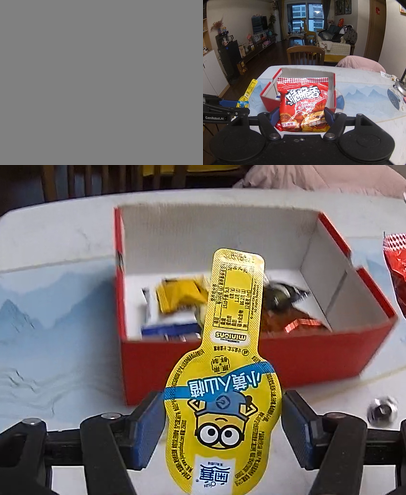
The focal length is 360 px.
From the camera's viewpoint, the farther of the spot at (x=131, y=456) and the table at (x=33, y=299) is the table at (x=33, y=299).
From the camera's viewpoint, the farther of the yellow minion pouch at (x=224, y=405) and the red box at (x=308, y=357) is the red box.
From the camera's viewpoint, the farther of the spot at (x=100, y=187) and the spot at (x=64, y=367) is the spot at (x=100, y=187).
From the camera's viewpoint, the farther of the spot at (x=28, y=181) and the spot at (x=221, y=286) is the spot at (x=28, y=181).
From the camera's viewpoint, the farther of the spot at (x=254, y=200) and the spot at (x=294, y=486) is the spot at (x=254, y=200).
